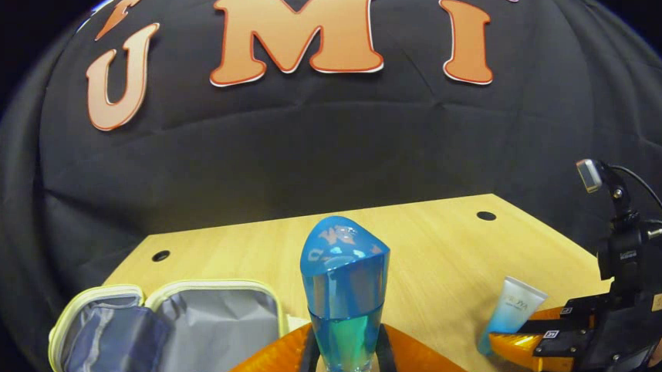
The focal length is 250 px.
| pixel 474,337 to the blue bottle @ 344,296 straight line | 308 mm |
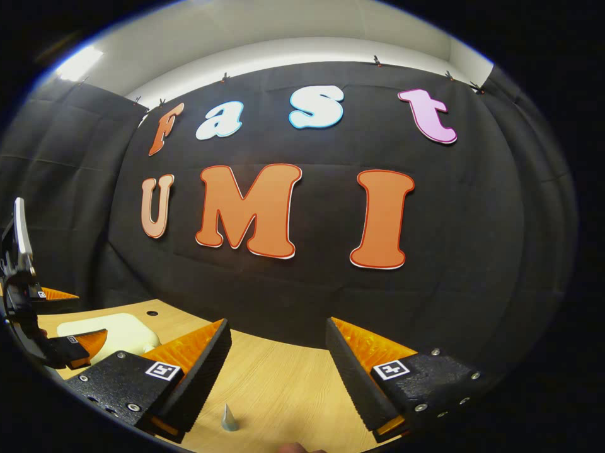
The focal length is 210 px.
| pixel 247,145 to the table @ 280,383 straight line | 816 mm |
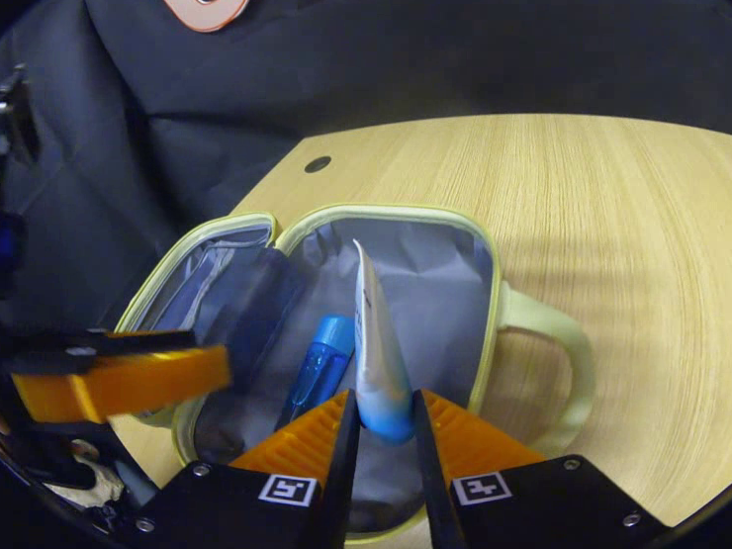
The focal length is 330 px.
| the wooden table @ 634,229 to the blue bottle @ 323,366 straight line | 323 mm |
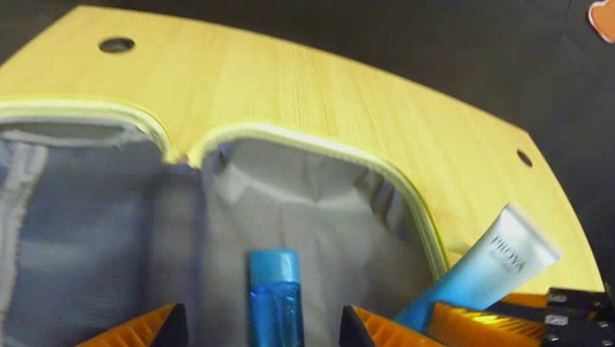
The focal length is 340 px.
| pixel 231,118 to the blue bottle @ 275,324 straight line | 286 mm |
